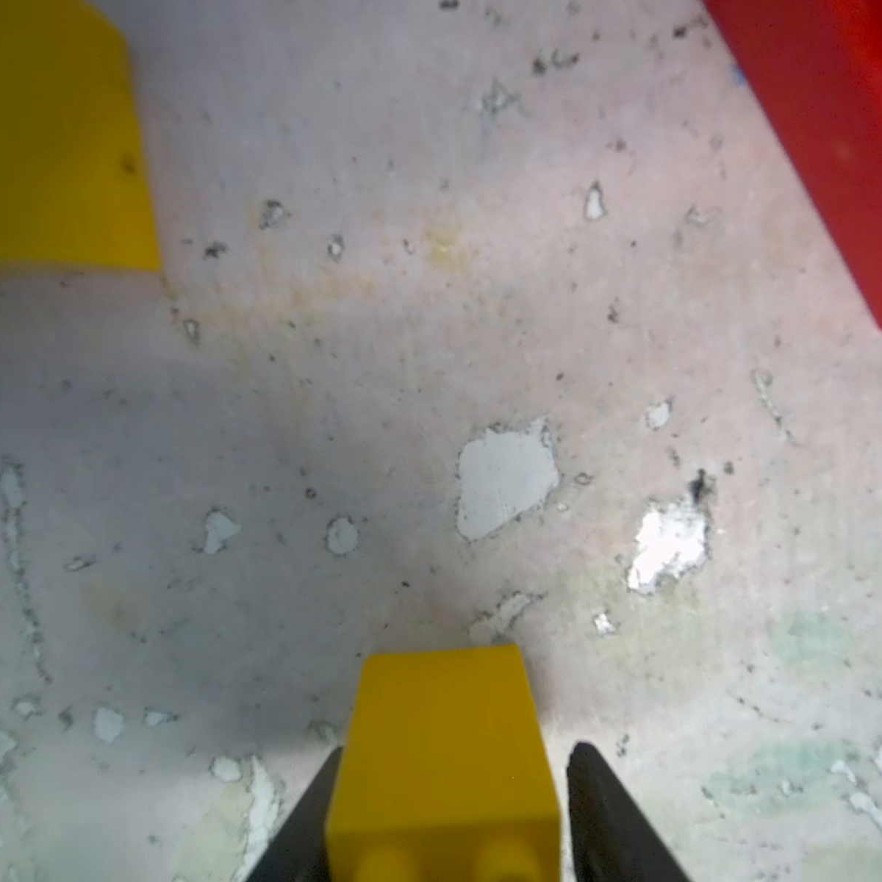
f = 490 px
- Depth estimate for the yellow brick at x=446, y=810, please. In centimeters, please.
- 6.6 centimeters
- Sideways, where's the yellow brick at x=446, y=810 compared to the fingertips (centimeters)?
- left by 0.2 centimeters
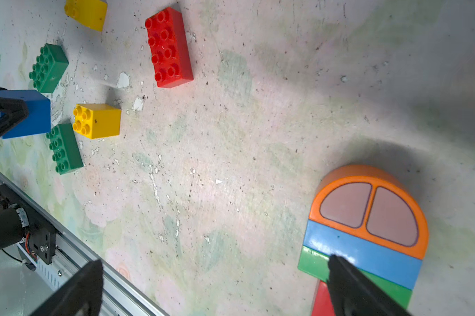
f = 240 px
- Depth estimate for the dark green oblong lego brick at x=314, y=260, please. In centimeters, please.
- 16.4 centimeters
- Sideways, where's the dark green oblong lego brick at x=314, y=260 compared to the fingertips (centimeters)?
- right by 7.2 centimeters
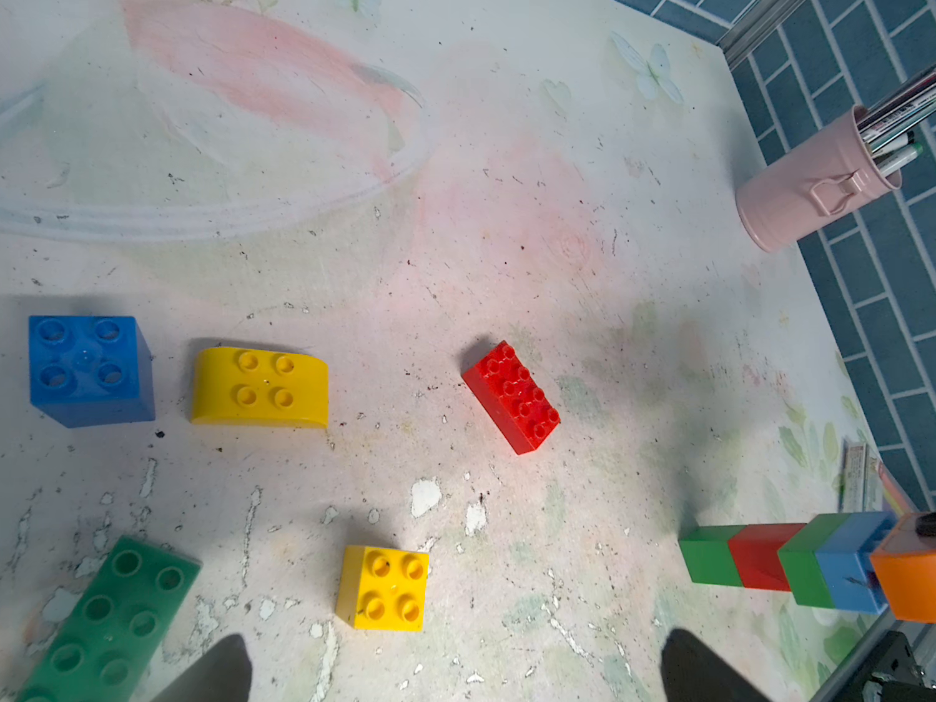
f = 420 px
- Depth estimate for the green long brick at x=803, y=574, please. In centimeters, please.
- 25.2 centimeters
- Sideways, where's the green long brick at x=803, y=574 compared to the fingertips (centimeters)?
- right by 20.9 centimeters
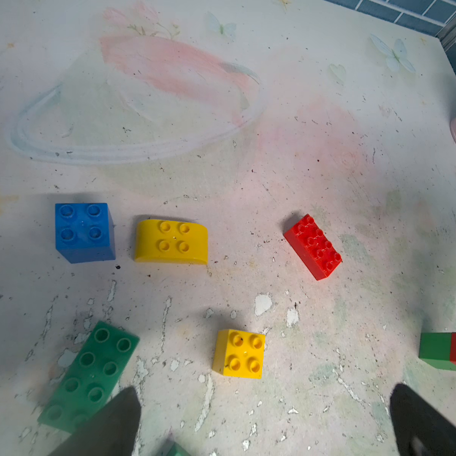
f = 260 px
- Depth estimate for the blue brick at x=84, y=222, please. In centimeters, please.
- 18.5 centimeters
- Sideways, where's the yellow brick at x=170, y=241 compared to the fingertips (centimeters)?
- left by 8.2 centimeters
